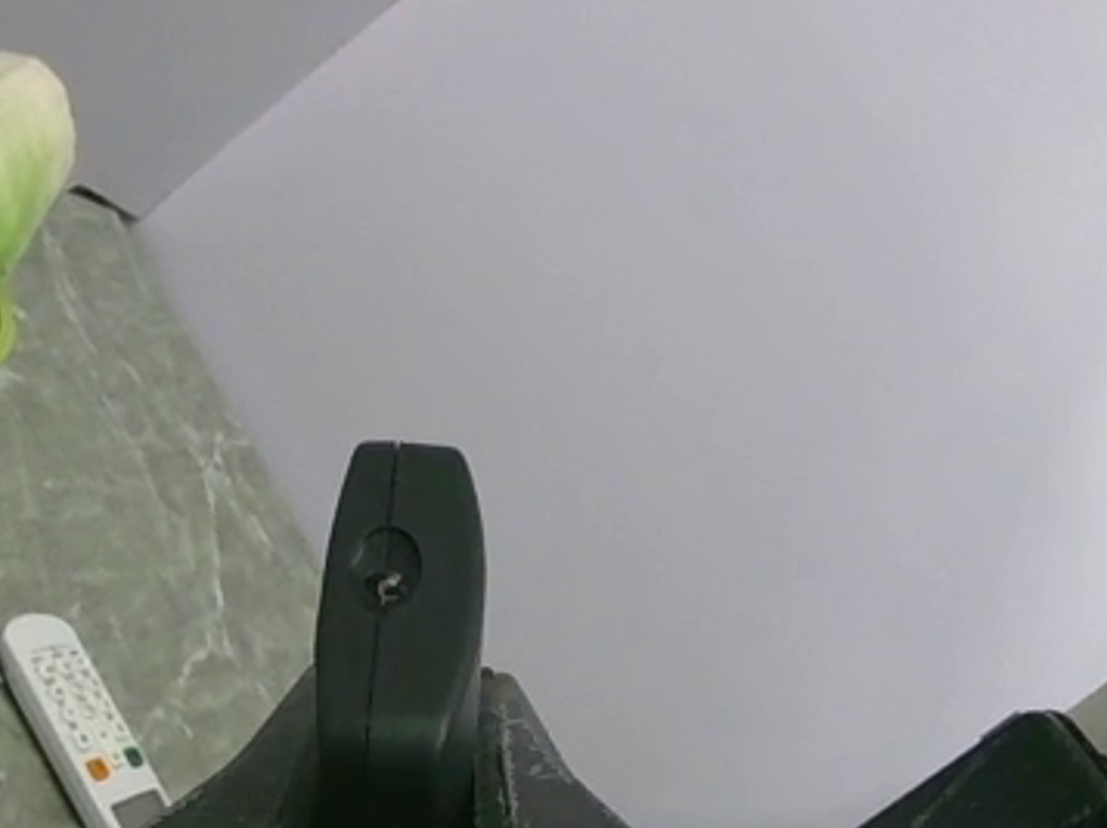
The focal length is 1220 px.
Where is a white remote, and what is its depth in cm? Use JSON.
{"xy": [97, 761], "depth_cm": 51.9}
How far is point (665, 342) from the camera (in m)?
0.849
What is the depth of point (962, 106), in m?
0.787
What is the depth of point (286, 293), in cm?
94.9
